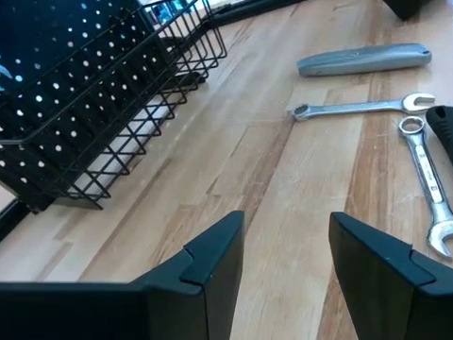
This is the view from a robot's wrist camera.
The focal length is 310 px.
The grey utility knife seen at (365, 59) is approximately 2.8 centimeters in width.
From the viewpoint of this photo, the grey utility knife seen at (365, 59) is 31.8 centimeters away.
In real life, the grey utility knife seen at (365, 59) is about 14.0 centimeters long.
